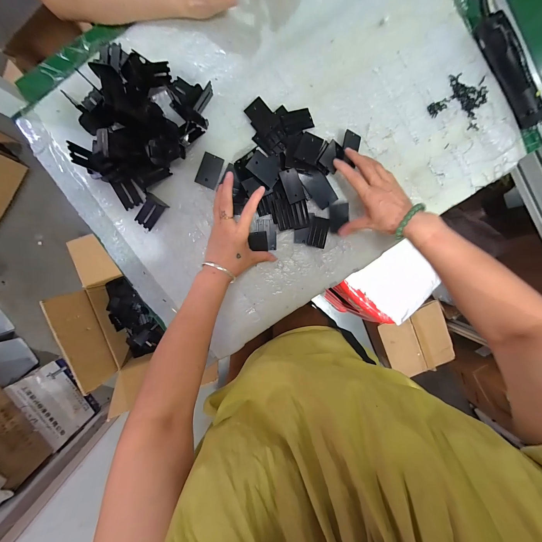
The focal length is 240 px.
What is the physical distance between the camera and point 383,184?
38.3 centimetres

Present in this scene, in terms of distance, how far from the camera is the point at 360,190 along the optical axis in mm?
382

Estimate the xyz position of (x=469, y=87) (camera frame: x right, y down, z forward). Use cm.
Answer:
(35.6, -32.9, 42.8)

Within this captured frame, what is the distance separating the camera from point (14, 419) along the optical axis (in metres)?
0.949

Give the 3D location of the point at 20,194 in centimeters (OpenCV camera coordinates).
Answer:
(-120.3, -36.7, 114.8)

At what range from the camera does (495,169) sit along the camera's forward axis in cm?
44.9

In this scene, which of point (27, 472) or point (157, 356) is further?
point (27, 472)

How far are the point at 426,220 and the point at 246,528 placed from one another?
39.1 centimetres

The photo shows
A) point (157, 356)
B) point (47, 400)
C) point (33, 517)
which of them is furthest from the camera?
point (47, 400)

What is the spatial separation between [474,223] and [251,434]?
127.0 centimetres

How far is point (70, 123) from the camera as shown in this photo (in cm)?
41.4

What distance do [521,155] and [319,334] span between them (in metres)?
0.507

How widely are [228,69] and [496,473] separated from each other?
1.882ft

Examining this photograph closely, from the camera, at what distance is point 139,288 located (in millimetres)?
441

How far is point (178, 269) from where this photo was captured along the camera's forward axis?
432 mm

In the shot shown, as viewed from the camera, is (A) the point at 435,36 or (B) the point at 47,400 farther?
(B) the point at 47,400

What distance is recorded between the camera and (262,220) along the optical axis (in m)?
0.438

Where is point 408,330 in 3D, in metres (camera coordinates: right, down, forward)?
(0.654, 0.283, 1.134)

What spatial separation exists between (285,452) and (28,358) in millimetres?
1615

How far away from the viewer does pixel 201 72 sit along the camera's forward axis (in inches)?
16.06

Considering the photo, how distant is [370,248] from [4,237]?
1.653m

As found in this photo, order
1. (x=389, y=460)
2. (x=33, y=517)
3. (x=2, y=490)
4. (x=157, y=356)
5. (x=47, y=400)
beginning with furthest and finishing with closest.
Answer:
(x=47, y=400)
(x=2, y=490)
(x=33, y=517)
(x=157, y=356)
(x=389, y=460)
